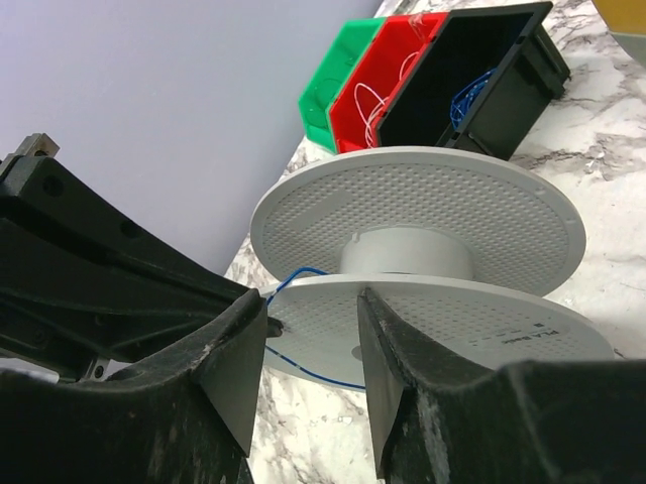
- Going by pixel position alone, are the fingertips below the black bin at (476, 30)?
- Yes.
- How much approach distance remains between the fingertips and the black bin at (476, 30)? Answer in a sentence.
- Looking down the gripper's axis, the fingertips are behind the black bin by 33.2 cm.
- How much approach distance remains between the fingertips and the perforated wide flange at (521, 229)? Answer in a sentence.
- Looking down the gripper's axis, the fingertips are behind the perforated wide flange at (521, 229) by 5.0 cm.
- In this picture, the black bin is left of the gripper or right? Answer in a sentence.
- Aligning the TCP with the black bin requires a shift to the right.
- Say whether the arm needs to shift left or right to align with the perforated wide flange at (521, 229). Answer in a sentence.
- From the hand's current position, the perforated wide flange at (521, 229) is to the right.
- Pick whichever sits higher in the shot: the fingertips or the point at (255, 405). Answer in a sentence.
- The fingertips are higher in the shot.
